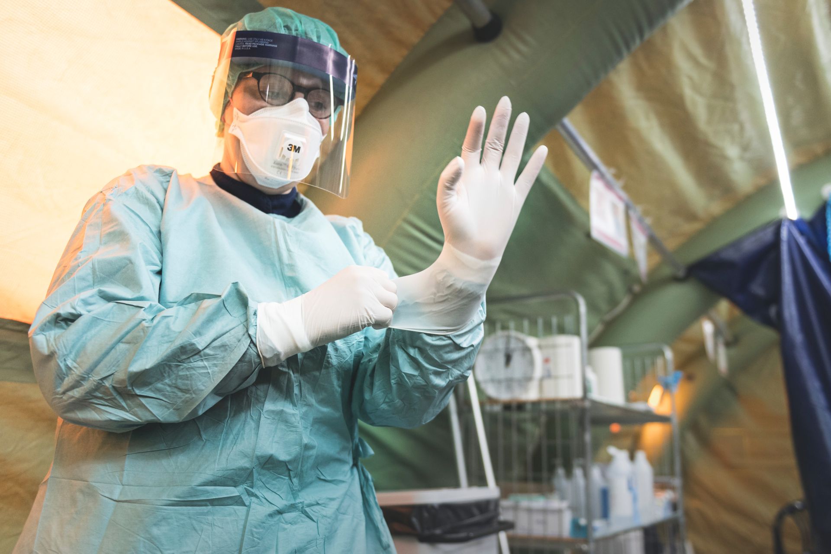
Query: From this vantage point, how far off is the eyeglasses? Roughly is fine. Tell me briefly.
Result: Looks like 1168 mm.
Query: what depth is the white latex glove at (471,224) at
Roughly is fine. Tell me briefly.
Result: Approximately 1091 mm.
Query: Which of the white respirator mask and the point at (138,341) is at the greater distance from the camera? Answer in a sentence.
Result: The white respirator mask, it's more distant.
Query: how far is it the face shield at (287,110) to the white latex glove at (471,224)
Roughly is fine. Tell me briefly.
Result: About 297 mm.
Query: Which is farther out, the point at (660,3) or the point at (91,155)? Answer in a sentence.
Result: The point at (660,3) sits farther back.
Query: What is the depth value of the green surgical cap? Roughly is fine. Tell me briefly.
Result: Close to 1226 mm.
